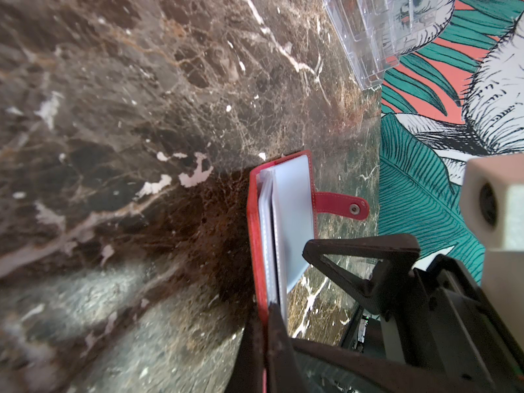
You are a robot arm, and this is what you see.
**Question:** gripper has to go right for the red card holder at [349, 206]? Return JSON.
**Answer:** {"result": true}

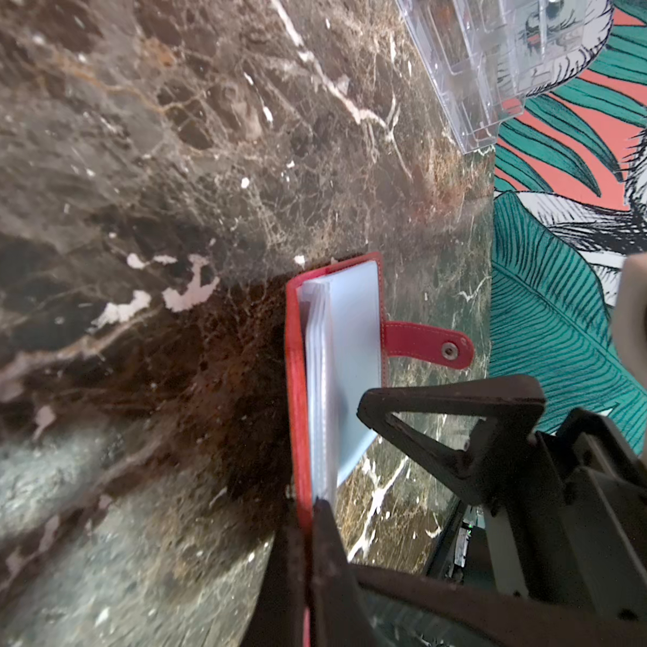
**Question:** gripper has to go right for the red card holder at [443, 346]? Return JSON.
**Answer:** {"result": true}

